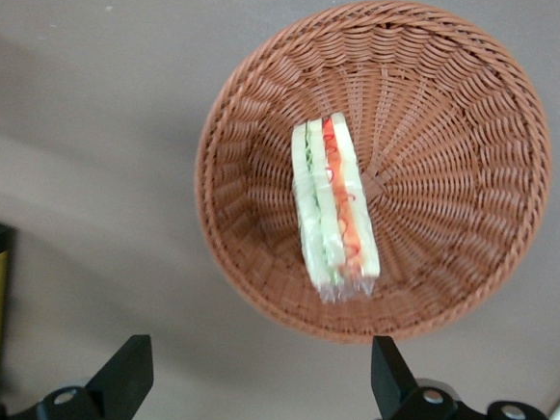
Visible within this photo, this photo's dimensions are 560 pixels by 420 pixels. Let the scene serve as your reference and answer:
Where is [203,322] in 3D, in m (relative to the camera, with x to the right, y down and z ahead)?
(-0.087, 0.129, 0.428)

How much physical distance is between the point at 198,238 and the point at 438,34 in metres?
0.29

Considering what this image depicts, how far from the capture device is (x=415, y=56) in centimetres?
30.3

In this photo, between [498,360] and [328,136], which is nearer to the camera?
[328,136]

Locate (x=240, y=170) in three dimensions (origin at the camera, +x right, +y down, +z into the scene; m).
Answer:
(-0.037, -0.037, 0.355)

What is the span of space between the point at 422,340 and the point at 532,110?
0.26 m

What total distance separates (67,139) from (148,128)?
0.280 feet

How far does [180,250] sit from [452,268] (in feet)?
0.91

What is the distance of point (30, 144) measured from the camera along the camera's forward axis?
1.268 ft

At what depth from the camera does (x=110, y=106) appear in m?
0.37

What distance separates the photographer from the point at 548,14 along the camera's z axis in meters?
0.30

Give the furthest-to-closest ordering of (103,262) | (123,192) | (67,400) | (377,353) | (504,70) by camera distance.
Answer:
1. (103,262)
2. (123,192)
3. (504,70)
4. (377,353)
5. (67,400)

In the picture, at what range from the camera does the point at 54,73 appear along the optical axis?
0.36m

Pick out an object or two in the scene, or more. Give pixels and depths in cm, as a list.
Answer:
- sandwich (333, 210): 27.2 cm
- basket (483, 275): 33.0 cm

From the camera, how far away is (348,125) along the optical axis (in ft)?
1.10

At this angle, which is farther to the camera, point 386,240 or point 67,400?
point 386,240

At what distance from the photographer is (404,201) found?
35.0 cm

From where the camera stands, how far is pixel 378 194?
0.35m
